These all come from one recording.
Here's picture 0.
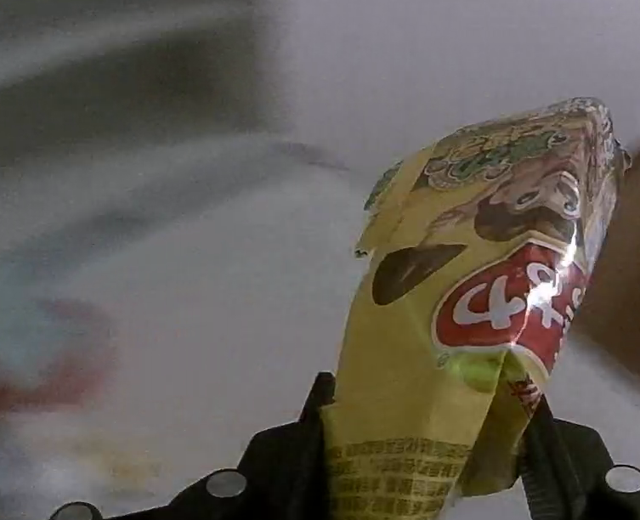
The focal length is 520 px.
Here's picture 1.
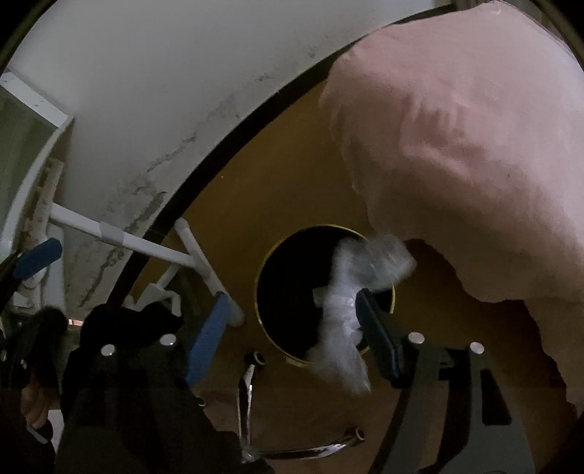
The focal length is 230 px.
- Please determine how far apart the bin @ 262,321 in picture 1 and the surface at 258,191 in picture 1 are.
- 50.7 cm
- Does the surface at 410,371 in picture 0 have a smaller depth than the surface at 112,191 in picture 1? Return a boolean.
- true
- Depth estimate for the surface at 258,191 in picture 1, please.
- 76.5 cm
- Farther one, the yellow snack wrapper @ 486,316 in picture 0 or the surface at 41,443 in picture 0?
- the surface at 41,443 in picture 0
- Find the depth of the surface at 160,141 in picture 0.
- 43.6 cm
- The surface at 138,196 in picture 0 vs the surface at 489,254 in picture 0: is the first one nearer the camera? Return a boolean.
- false
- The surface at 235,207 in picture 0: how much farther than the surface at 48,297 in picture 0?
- 6.5 cm
